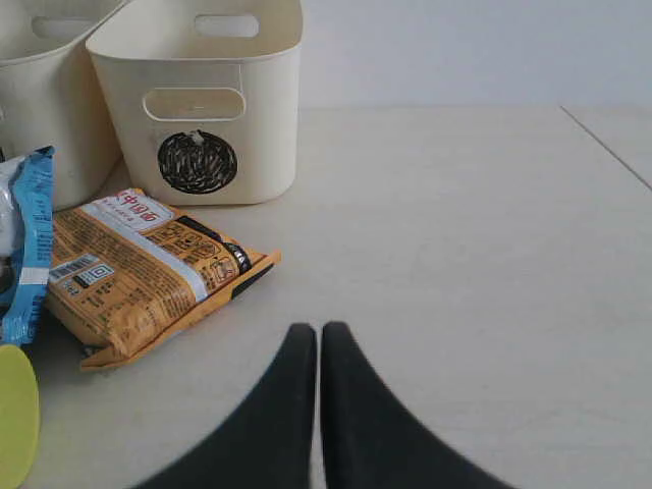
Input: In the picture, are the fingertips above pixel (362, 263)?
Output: no
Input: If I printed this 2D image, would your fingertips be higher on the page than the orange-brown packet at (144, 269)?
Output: no
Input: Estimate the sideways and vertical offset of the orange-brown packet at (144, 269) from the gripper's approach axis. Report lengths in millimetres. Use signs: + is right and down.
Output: -119, 78
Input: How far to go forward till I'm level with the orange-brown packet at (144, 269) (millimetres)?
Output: 210
